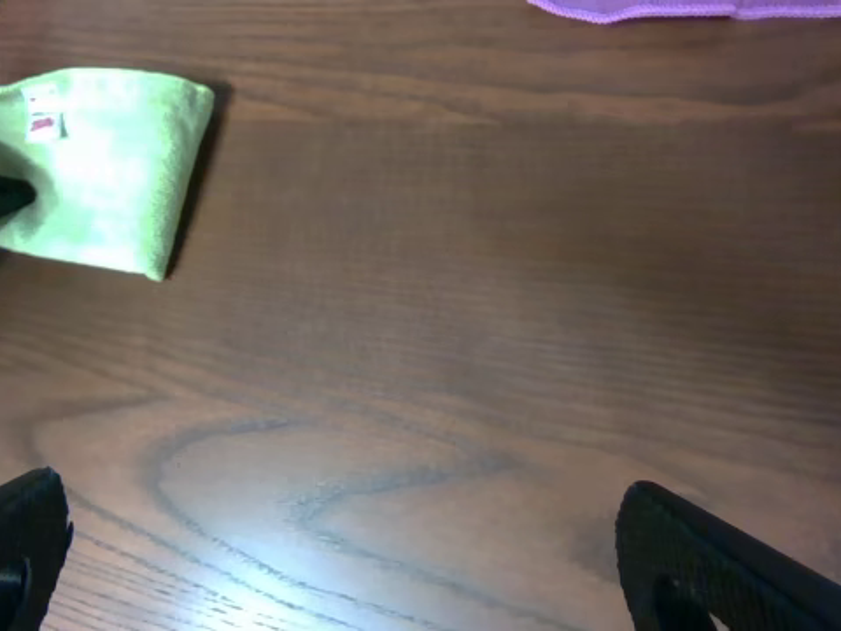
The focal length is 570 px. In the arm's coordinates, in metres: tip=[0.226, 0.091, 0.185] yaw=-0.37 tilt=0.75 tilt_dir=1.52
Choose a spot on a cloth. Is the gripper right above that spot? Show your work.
Cloth: pixel (107, 174)
Spot straight below the gripper: (453, 491)
Error right in the picture ≈ -0.192 m
Error up in the picture ≈ 0.179 m
Picture right, in the arm's axes = (cos(yaw), sin(yaw)) = (cos(-0.37), sin(-0.37)) = (0.932, -0.362)
Picture up, in the arm's axes = (-sin(yaw), cos(yaw)) = (0.362, 0.932)
Move = error right × picture right + error up × picture up = -0.192 × (0.932, -0.362) + 0.179 × (0.362, 0.932) = (-0.114, 0.236) m
New position = tip + move = (0.226, 0.091) + (-0.114, 0.236) = (0.112, 0.327) m
Distance to move = √((-0.114)² + 0.236²) = 0.262 m
Lined up (within 0.02 m)? 0.262 ≥ 0.02, so no
